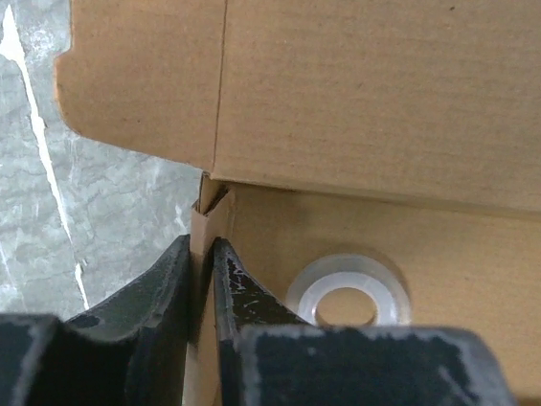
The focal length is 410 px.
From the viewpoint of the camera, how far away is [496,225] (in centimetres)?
17.1

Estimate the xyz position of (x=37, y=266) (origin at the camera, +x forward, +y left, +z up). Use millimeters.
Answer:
(183, 109, -30)

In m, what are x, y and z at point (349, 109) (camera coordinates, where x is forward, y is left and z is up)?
(0.108, -0.020, 0.024)

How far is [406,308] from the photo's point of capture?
0.582 ft

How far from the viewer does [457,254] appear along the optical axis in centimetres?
17.4

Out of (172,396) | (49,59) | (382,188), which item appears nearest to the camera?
(172,396)

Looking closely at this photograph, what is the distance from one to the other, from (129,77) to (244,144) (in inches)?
1.35

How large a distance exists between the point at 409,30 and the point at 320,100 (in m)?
0.03

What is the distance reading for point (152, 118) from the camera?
106 mm

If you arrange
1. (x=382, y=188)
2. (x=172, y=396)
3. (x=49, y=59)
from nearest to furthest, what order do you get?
(x=172, y=396) → (x=382, y=188) → (x=49, y=59)

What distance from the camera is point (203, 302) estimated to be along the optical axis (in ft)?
0.41

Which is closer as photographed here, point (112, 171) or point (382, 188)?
point (382, 188)

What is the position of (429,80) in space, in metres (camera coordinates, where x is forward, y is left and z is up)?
(0.105, -0.038, 0.030)

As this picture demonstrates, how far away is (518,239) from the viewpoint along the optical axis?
0.565ft

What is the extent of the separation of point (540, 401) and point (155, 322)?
186 mm

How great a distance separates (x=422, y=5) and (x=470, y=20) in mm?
12

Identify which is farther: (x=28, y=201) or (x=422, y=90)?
(x=28, y=201)

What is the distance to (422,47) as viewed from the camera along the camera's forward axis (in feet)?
0.34

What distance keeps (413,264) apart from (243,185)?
7.6 centimetres

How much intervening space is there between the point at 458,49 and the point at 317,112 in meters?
0.04

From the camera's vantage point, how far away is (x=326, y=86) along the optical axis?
0.346 feet

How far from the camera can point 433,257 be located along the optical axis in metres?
0.17

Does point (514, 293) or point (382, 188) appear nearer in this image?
point (382, 188)
